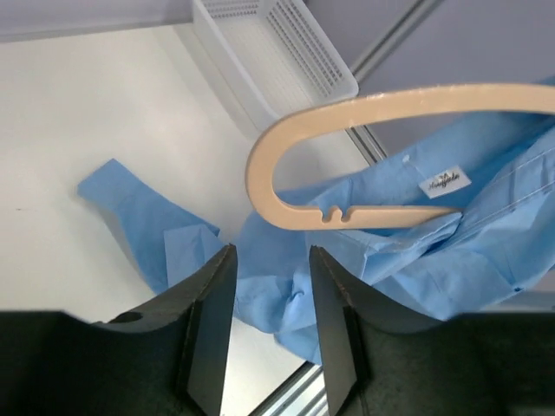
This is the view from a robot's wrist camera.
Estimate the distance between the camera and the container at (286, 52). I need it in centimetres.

82.8

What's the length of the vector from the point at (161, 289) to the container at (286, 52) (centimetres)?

63.5

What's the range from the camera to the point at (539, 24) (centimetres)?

56.1

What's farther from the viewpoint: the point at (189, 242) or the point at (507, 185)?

point at (189, 242)

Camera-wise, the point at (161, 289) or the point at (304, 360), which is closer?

point at (161, 289)

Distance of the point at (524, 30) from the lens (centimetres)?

57.7

